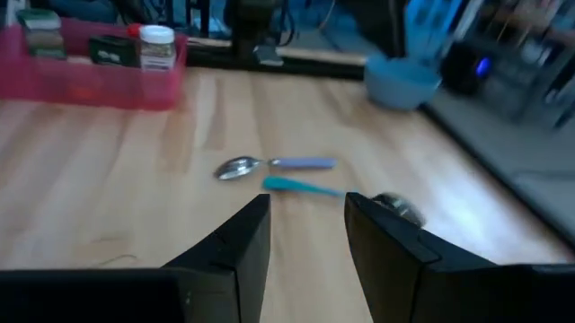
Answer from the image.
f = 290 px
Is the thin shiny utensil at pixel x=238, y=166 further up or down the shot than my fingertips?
up
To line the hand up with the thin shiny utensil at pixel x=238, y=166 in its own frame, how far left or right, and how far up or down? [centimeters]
7.0 cm to the left and 8.0 cm down
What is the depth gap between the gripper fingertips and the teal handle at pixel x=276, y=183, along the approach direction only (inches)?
9.0 in
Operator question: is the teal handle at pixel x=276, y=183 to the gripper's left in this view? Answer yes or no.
yes
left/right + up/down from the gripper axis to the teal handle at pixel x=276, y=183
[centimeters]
2.2 cm to the left and 9.5 cm down
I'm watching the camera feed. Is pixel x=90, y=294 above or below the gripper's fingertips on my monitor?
below
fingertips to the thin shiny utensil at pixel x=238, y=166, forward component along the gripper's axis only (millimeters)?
247 mm
